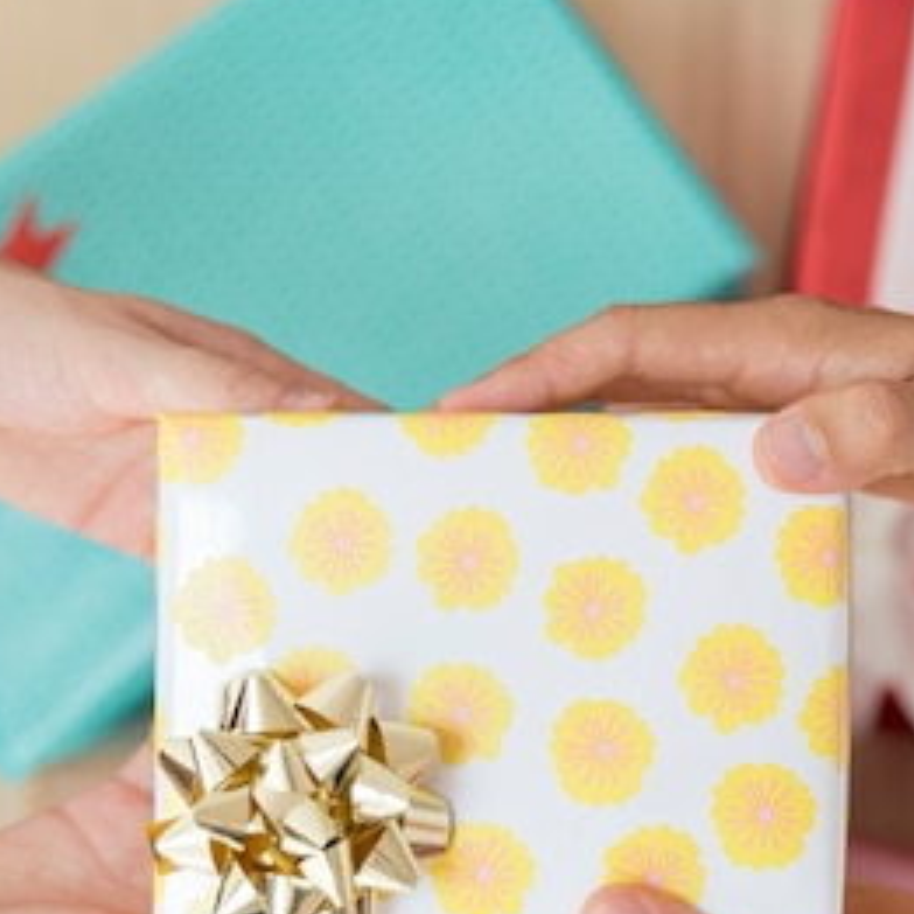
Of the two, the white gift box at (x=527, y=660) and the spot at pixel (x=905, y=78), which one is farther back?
the spot at pixel (x=905, y=78)

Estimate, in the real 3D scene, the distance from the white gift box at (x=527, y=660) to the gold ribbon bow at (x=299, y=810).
about 3.0 inches

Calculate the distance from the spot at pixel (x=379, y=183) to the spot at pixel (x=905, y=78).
about 7.8 inches

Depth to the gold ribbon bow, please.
about 28.1 inches

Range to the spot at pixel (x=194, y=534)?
about 29.3 inches

